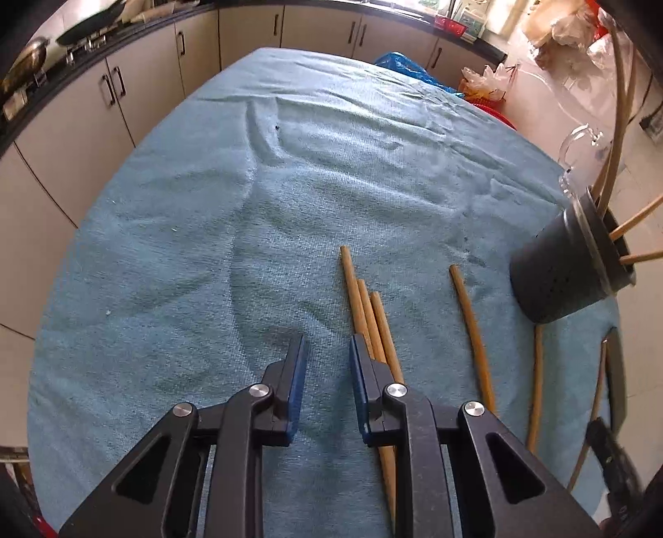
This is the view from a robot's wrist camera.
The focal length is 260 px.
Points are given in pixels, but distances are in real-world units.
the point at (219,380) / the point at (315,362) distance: 0.05 m
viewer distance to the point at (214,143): 0.18 m
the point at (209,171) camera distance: 0.16 m
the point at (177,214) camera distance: 0.15 m
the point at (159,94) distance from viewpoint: 0.66 m
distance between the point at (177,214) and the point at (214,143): 0.08 m
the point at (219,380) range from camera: 0.11 m
